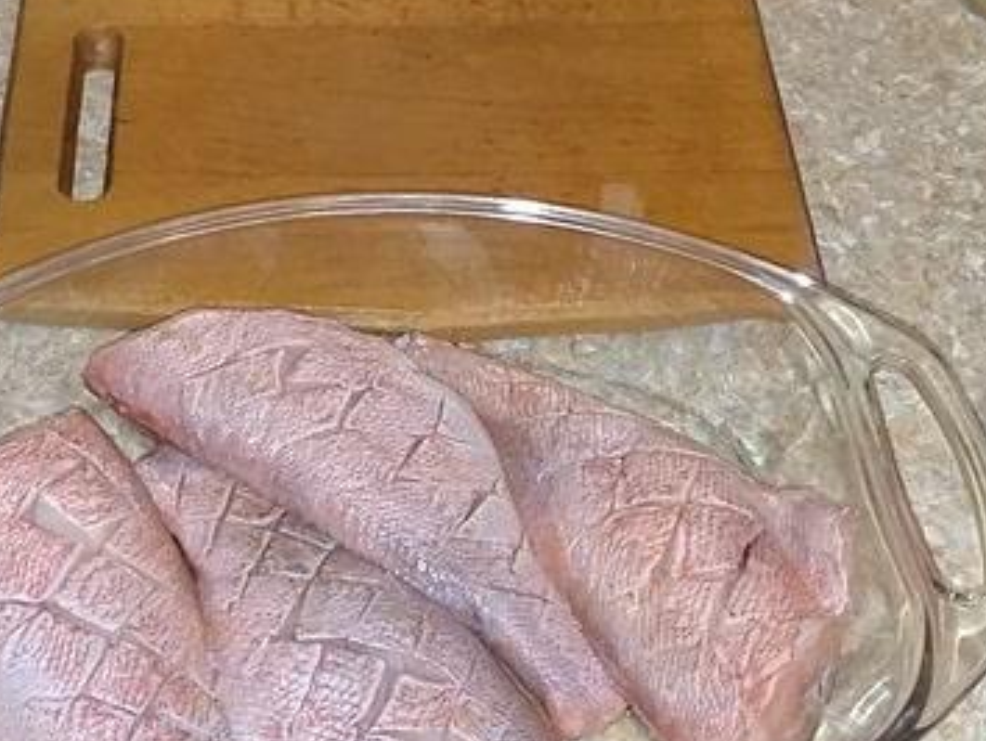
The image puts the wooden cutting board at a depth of 37 inches.
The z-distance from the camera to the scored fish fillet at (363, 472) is 32 inches.
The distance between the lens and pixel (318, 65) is 38 inches.
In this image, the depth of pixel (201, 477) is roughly 32 inches.
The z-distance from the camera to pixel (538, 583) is 31 inches.
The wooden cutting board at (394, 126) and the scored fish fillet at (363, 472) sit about 7 inches from each other.
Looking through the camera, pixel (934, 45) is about 39 inches away.
